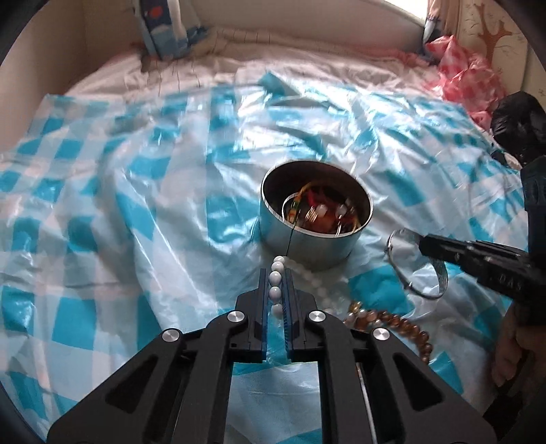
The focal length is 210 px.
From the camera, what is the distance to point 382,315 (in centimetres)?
14.9

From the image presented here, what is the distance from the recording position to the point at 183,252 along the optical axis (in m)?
0.174

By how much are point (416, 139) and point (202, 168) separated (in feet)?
1.147

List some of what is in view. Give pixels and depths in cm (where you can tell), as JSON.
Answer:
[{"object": "white bead bracelet", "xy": [274, 278]}, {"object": "brown bead bracelet", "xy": [392, 324]}, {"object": "black bag", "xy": [518, 123]}, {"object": "round metal tin", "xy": [315, 235], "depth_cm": 14.6}]

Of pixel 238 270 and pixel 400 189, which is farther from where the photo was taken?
pixel 400 189

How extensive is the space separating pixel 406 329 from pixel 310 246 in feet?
0.379

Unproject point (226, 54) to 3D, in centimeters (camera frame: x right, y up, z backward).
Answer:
(-18.8, 70.9, -66.5)

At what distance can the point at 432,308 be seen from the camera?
0.141 m

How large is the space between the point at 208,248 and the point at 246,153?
145 millimetres

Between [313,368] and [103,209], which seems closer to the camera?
[313,368]

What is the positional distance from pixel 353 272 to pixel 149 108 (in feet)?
1.635

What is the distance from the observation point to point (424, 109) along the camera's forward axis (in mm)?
462

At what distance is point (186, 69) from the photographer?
540 millimetres

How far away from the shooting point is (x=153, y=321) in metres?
0.137

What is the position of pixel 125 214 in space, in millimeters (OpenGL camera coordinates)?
(-136, 8, -163)

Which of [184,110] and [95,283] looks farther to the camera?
[184,110]

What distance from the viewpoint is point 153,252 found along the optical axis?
0.498ft

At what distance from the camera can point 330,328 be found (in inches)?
2.71
